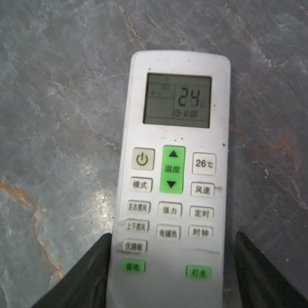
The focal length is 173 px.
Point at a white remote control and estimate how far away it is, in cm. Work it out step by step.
Pixel: (179, 138)
Edge pixels: (118, 178), (227, 182)
Size in pixels = √((227 − 118)² + (182 − 178)²) = 109 px
True size ≈ 5.4 cm
Distance from the camera = focal length × true size / size in pixels = 173 × 5.4 / 109 = 8.6 cm
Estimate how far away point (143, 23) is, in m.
0.115
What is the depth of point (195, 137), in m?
0.087
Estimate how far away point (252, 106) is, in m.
0.107
